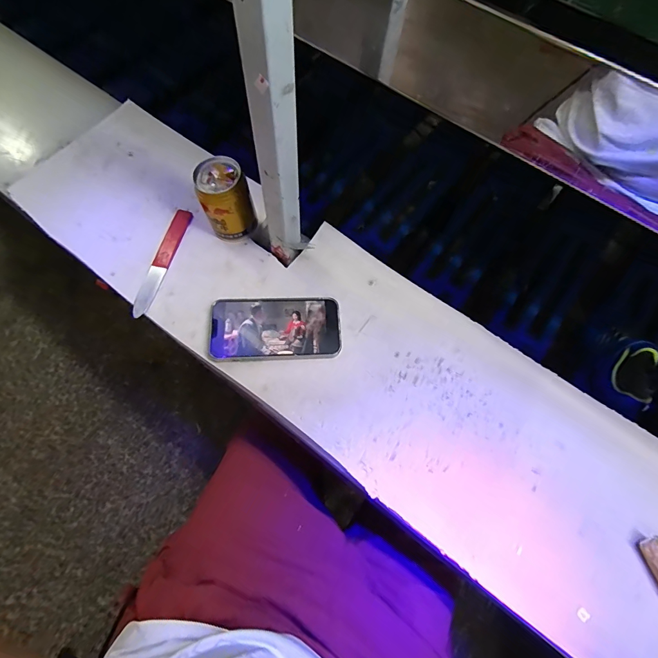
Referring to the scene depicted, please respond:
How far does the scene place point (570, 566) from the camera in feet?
1.31

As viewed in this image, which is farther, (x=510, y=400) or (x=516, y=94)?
(x=516, y=94)

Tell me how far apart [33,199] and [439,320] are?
1.975 ft

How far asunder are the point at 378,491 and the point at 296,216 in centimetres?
33.3

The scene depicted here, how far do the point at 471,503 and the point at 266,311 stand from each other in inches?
12.97

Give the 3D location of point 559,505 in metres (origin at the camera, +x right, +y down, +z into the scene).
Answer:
(0.255, 0.195, 0.422)

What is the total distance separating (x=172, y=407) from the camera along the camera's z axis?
115.0cm

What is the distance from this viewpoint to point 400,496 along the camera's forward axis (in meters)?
0.43

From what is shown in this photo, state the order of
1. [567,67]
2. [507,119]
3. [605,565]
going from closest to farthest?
1. [605,565]
2. [567,67]
3. [507,119]

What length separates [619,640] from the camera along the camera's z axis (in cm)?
38.0

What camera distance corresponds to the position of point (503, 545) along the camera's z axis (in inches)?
16.18

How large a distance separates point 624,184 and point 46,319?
1.60m

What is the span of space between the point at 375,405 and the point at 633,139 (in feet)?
1.95

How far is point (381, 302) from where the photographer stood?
509mm

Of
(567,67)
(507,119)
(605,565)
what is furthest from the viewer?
(507,119)

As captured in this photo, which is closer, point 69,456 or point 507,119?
point 507,119

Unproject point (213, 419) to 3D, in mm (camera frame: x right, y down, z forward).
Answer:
(-347, 271, 1142)

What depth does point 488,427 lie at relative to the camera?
0.46m

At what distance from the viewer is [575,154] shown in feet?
2.29

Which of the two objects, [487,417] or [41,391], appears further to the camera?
[41,391]

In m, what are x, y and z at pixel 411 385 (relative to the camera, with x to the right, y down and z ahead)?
(0.102, 0.070, 0.471)

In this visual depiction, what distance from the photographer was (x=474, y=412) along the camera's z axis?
46.1cm

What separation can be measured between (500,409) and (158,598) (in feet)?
1.48
